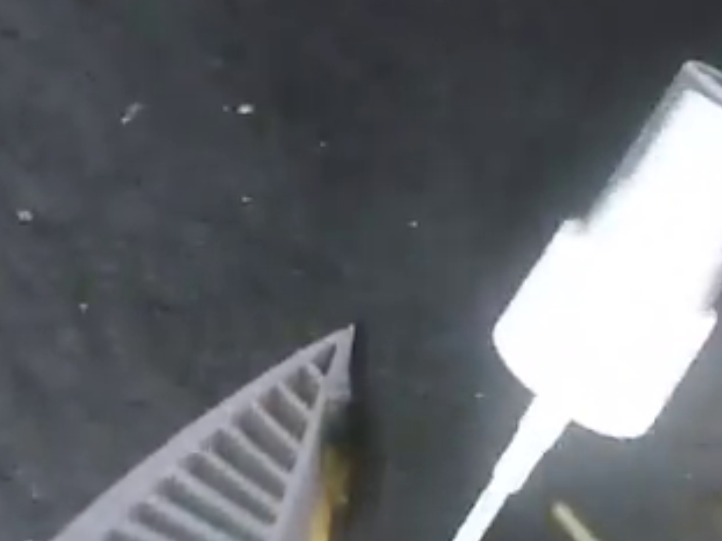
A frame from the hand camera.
Which one is closer up, the surface at (x=549, y=470) or the surface at (x=147, y=15)? Answer: The surface at (x=147, y=15)
Which one is closer up, the surface at (x=128, y=528) or the surface at (x=391, y=393)? Answer: The surface at (x=128, y=528)
Which one is closer up, the surface at (x=282, y=303) or the surface at (x=695, y=270)? Answer: The surface at (x=695, y=270)
Need depth of the surface at (x=477, y=286) from the camera. Answer: 6 inches
